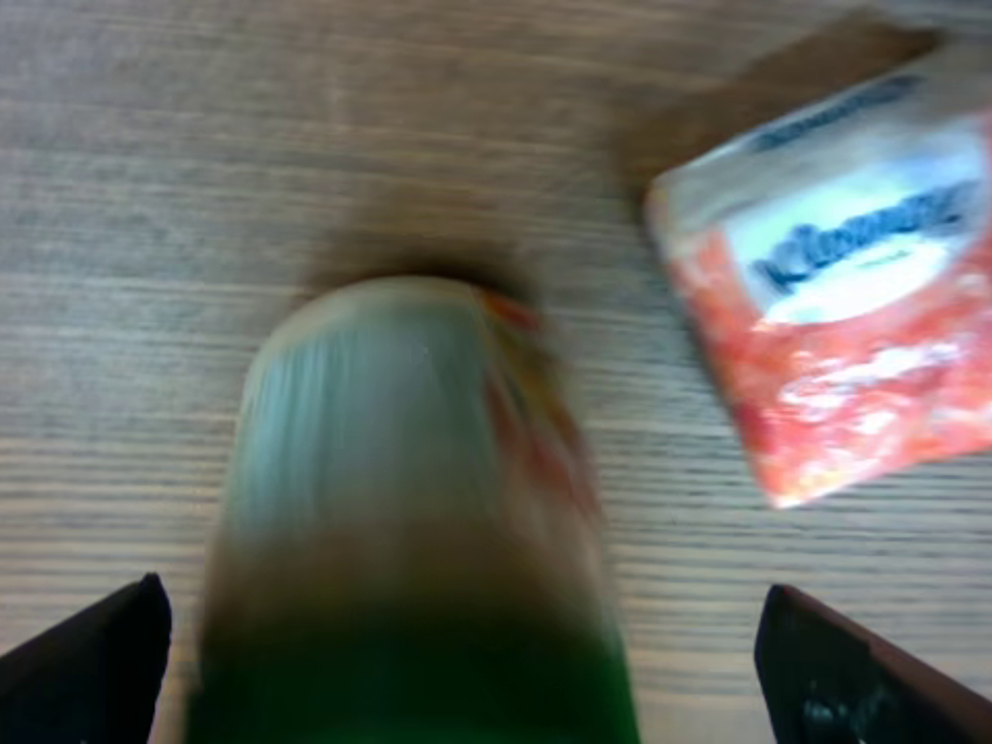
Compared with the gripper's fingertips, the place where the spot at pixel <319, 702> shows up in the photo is lower.
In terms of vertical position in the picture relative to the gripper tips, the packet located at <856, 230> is further up.
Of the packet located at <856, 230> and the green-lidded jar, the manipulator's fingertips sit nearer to the green-lidded jar.
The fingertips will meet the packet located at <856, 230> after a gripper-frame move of 5.8 cm to the right, 4.9 cm up and 2.6 cm forward.
